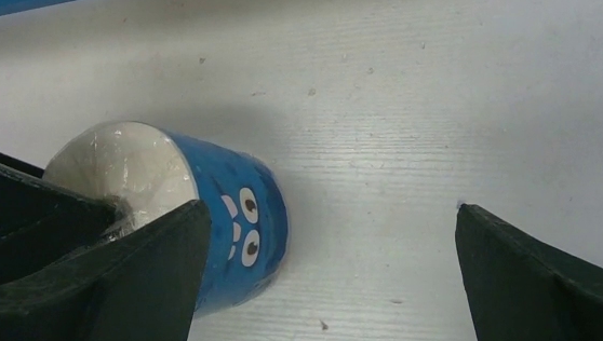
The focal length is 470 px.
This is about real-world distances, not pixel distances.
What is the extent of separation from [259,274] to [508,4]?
0.759 feet

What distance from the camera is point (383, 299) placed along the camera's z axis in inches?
11.57

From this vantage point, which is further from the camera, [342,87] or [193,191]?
[342,87]

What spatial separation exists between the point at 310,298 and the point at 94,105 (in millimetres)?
236

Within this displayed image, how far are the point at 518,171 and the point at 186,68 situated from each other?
9.84 inches

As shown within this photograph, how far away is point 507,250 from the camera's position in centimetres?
10.3

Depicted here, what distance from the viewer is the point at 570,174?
0.860 feet

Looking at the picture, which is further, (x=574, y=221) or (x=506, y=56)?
(x=506, y=56)

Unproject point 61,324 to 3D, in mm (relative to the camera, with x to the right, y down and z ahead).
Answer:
(-36, 23, 74)

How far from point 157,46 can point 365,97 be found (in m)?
0.177

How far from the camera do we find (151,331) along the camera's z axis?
0.108 meters

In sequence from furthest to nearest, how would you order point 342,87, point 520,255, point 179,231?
point 342,87
point 179,231
point 520,255

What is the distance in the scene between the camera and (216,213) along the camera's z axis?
238 millimetres

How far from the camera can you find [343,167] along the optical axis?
0.312 metres

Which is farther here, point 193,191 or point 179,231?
point 193,191

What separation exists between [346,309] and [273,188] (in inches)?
3.58

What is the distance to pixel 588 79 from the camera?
26.3 centimetres

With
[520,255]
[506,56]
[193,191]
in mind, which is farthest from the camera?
[506,56]

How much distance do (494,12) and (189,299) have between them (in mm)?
257

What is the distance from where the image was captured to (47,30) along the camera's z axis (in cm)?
42.2

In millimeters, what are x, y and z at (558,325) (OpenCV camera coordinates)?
(45, 27, 79)

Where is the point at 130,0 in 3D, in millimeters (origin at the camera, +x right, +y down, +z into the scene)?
(-140, -140, 393)

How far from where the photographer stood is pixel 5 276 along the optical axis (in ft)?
0.708
